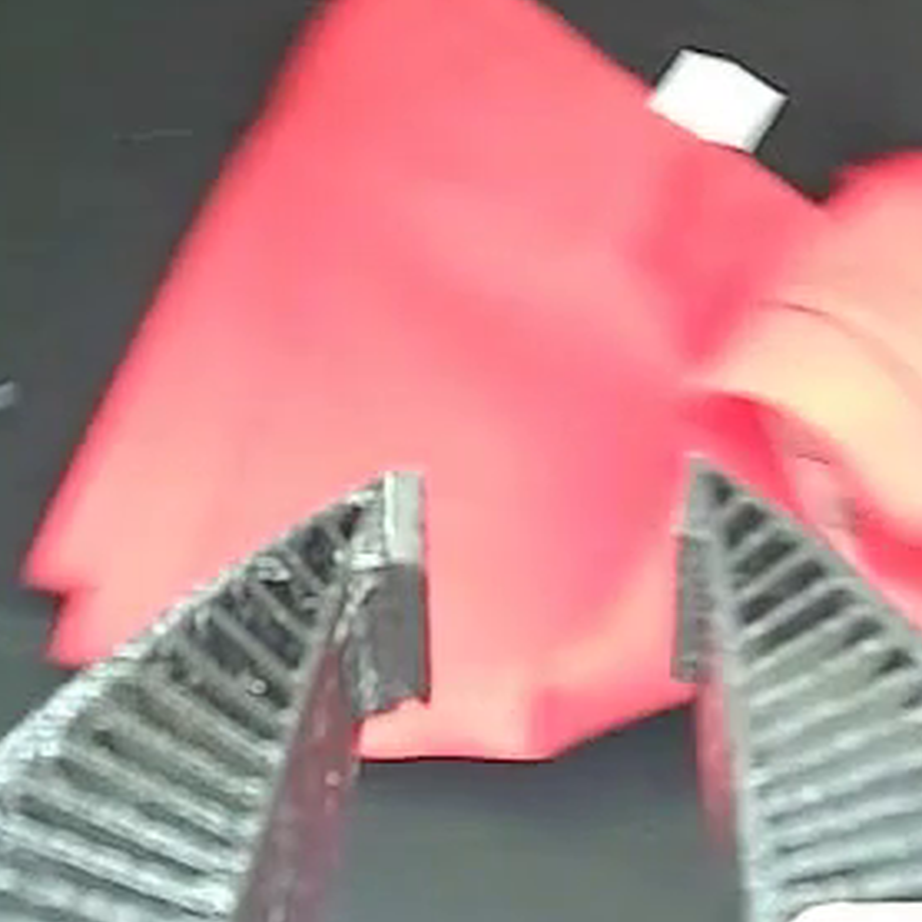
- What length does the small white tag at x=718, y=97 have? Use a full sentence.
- The length of the small white tag at x=718, y=97 is about 2.7 cm.
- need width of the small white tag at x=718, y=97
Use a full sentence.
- The breadth of the small white tag at x=718, y=97 is about 1.8 cm.
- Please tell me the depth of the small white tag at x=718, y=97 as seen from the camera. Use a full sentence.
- The small white tag at x=718, y=97 lies at roughly 34.0 cm from the camera.
